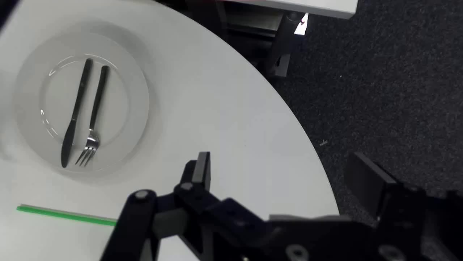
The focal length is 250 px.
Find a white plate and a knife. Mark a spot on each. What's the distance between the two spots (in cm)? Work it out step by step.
White plate: pixel (50, 73), depth ≈ 46.4 cm
Knife: pixel (66, 147), depth ≈ 45.5 cm
Difference across the image ≈ 14.3 cm
Depth difference = 46.4 − 45.5 = 0.9 cm
Straight-line distance = √(difference across the image² + depth difference²) = √(14.3² + 0.9²) = 14.3 cm
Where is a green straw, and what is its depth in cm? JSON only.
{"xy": [71, 216], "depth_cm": 48.6}
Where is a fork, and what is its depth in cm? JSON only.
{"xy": [92, 144], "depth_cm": 46.1}
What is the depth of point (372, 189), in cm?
12.9
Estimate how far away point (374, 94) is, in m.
1.135
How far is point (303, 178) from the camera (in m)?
0.463
